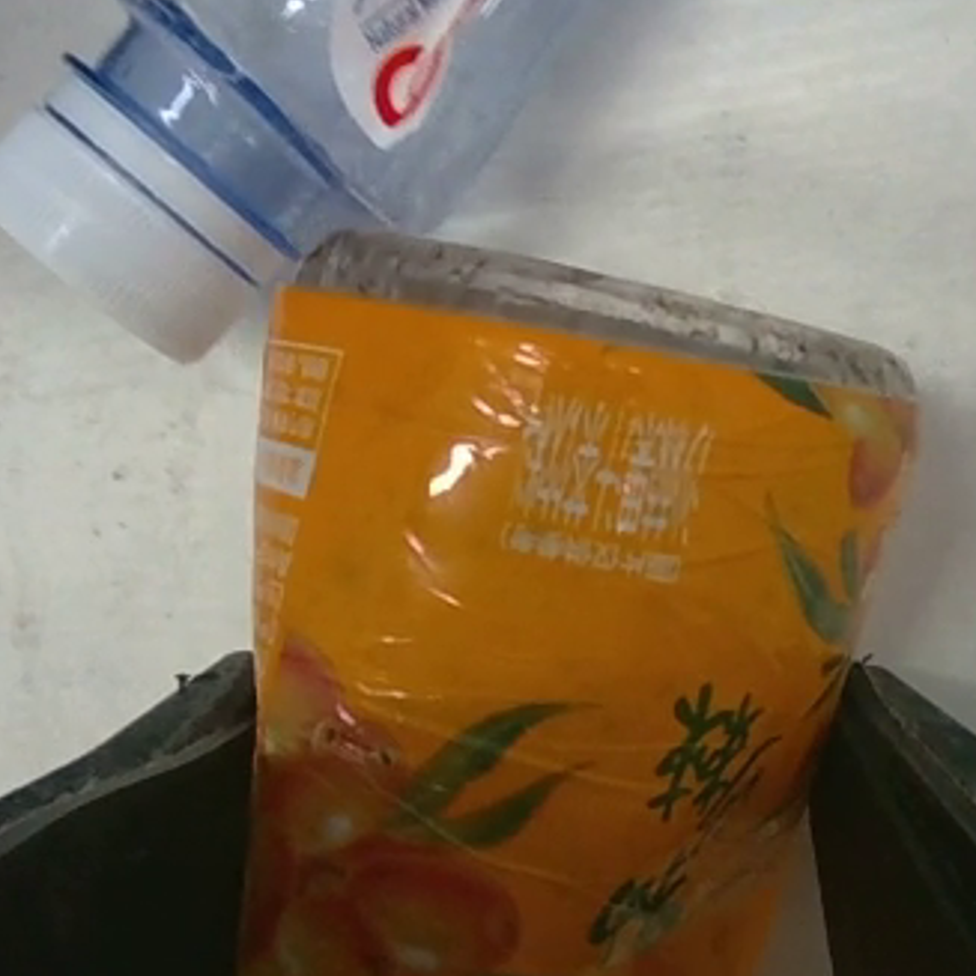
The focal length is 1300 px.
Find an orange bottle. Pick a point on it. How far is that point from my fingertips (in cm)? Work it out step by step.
Where the fingertips would meet: pixel (555, 688), depth ≈ 14.9 cm
Orange bottle: pixel (577, 592), depth ≈ 10.3 cm
Ahead = object depth - fingertip depth = 10.3 - 14.9 = -4.6 cm
Right of the fingertips ≈ 0.3 cm
Down from the fingertips ≈ -1.3 cm
Straight-line distance = sqrt(ahead^2 + right^2 + down^2) = sqrt((-4.6)^2 + 0.3^2 + (-1.3)^2) = 4.8 cm
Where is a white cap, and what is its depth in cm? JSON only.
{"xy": [120, 228], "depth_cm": 13.7}
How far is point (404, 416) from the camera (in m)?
0.102
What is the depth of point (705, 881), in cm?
11.7
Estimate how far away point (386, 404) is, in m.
0.102
